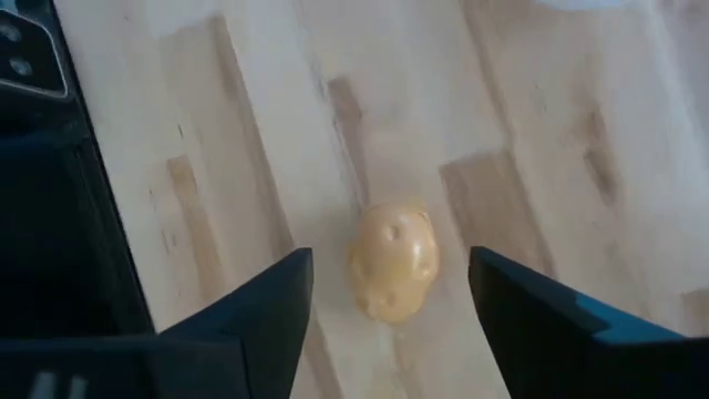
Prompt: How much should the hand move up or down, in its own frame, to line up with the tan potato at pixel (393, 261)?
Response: down by 1.1 inches

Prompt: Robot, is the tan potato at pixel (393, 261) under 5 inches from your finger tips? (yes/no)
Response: yes

